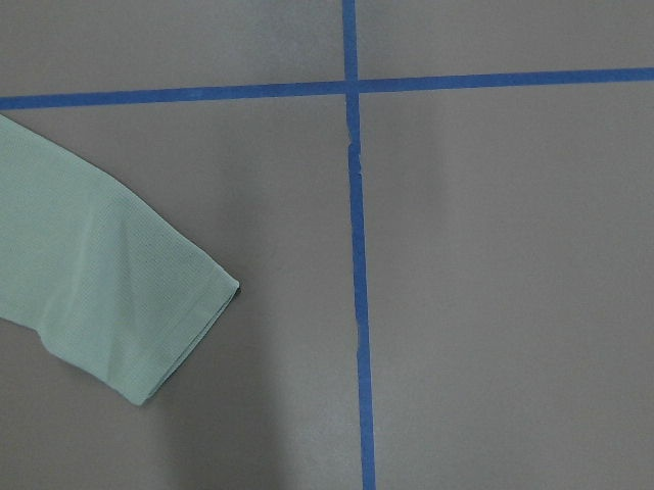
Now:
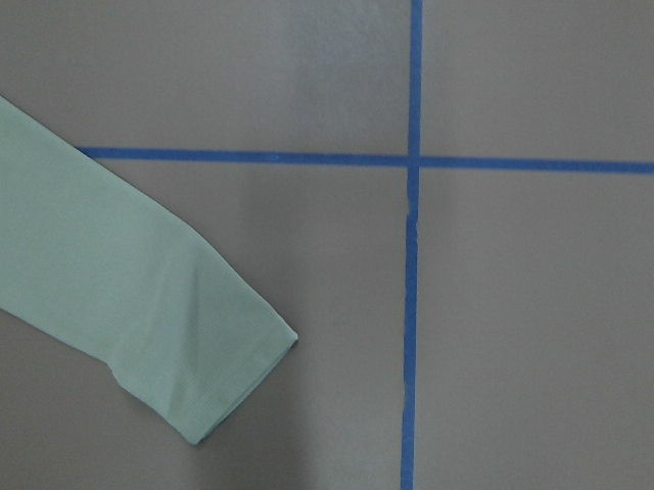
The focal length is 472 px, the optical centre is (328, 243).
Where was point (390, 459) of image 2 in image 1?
[347, 403]
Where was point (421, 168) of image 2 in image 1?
[361, 94]
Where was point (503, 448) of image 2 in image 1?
[462, 382]
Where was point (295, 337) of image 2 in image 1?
[237, 285]
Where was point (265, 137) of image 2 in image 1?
[186, 70]
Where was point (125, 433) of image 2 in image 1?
[64, 401]
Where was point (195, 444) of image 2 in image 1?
[140, 405]
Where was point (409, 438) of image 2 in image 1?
[365, 380]
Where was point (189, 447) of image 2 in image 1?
[134, 409]
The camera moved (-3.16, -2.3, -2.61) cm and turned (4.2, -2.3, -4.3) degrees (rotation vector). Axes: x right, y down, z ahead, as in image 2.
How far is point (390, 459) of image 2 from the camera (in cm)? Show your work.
Match in image 1: (347, 403)
Lens distortion: small
With the camera's turn undone = (347, 403) rotated by (-4.2, 2.3, 4.3) degrees = (353, 445)
Parallax in x = 353 - 390 = -37 px
Pixels from centre = 353 - 328 = 25 px
Depth = (focal length × move right - pixels from centre × move ahead) / parallax = (472 × (-3.16) - 25 × (-2.61)) / (-37) = (-1491.52 - (-65.25)) / (-37) = -1426.27 / (-37) = 38.5 cm
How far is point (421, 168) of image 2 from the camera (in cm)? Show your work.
Match in image 1: (361, 94)
Lens distortion: small
With the camera's turn undone = (361, 94) rotated by (-4.2, 2.3, 4.3) degrees = (389, 134)
Parallax in y = 134 - 168 = -34 px
Pixels from centre = 134 - 243 = -109 px
Depth = (focal length × move down - pixels from centre × move ahead) / parallax = (472 × (-2.3) - (-109) × (-2.61)) / (-34) = (-1085.6 - 284.49) / (-34) = -1370.09 / (-34) = 40.3 cm
